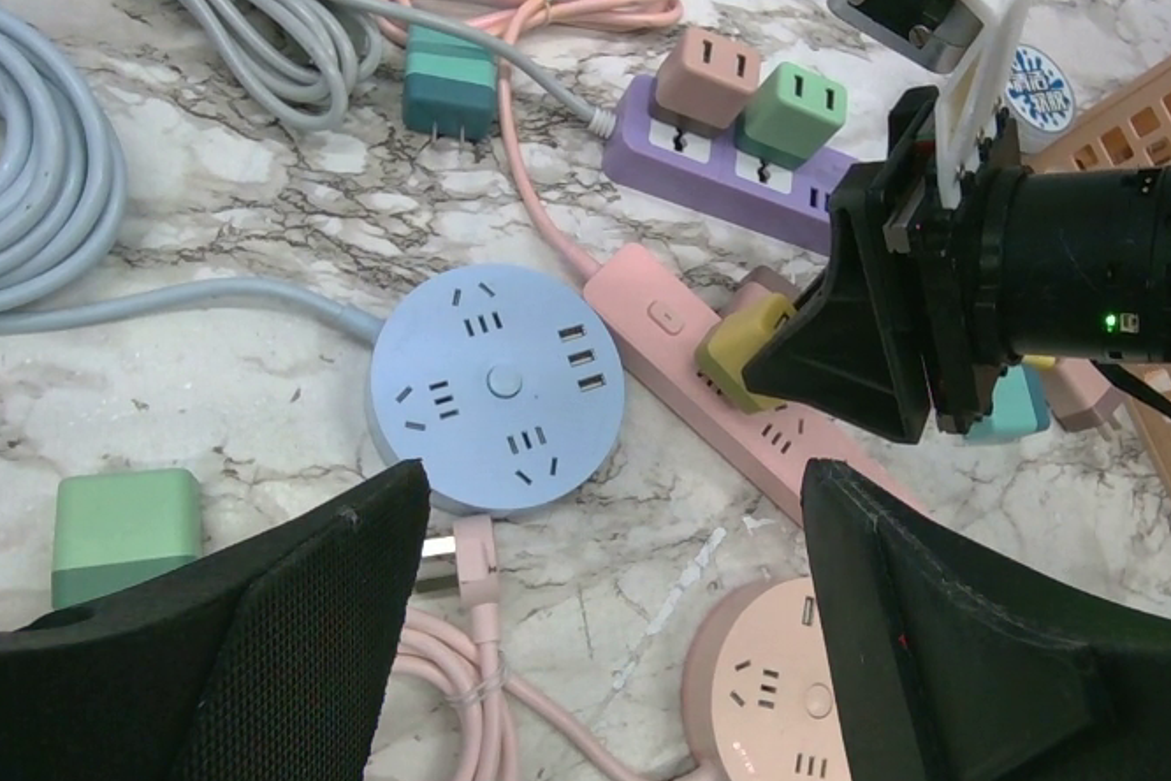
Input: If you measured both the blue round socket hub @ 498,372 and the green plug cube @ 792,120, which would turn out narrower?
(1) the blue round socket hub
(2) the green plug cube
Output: 2
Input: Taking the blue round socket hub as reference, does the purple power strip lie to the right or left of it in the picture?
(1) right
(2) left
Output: 1
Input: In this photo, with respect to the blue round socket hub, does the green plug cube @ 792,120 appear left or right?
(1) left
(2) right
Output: 2
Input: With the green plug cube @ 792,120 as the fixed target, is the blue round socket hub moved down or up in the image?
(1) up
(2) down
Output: 1
